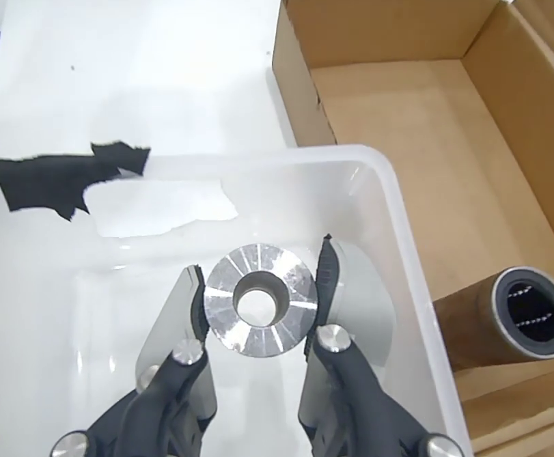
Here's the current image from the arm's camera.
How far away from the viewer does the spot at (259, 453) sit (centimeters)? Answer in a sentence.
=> It's 18.0cm away.
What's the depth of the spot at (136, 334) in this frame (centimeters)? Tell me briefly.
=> 20.1cm from the camera.
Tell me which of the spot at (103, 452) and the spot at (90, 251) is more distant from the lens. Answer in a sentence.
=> The spot at (90, 251) is the farther one.
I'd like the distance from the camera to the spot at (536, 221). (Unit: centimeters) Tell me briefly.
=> About 27.8cm from the camera.
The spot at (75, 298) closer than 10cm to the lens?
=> No.
